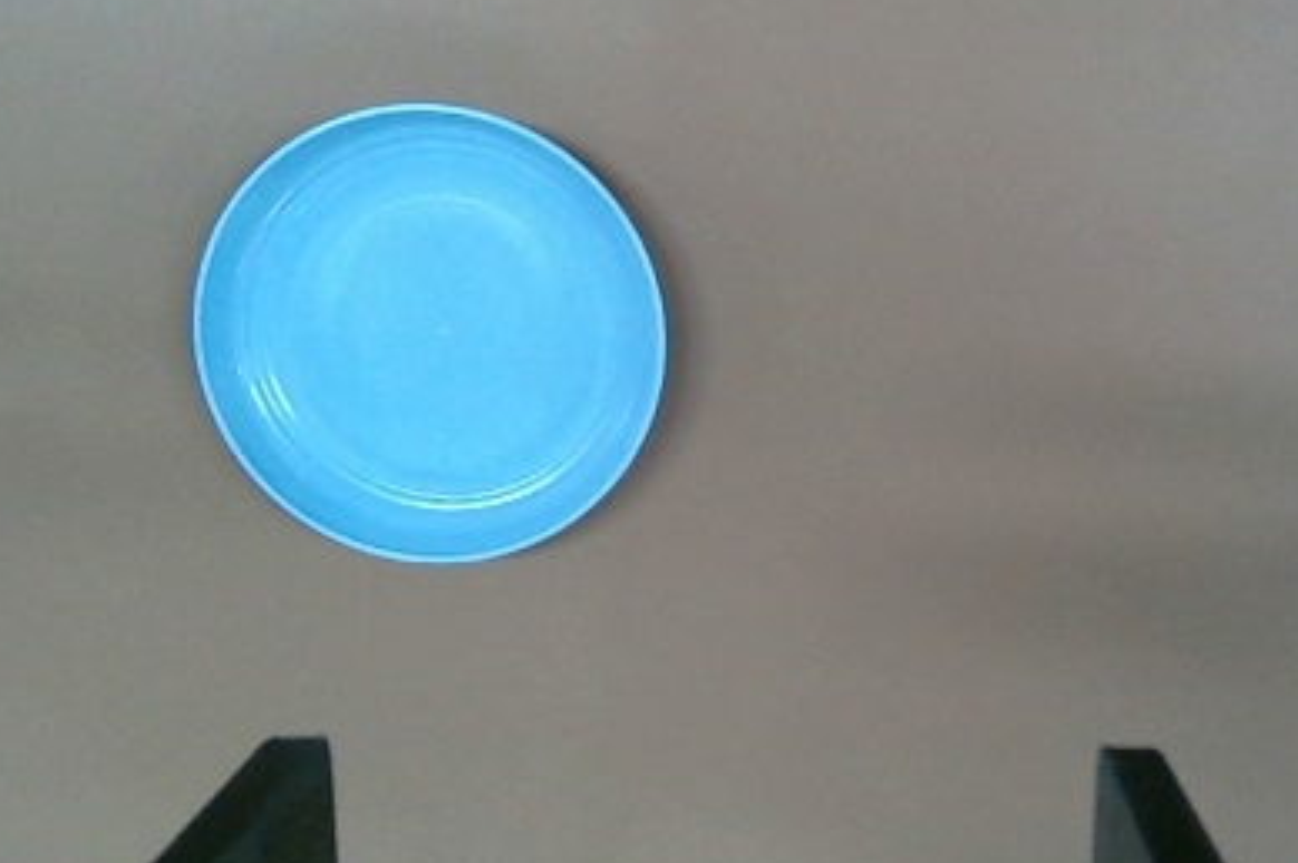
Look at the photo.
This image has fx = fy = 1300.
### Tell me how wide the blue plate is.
Around 7.9 in, I'd say.

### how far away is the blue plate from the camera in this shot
The camera is 22.2 in from the blue plate.

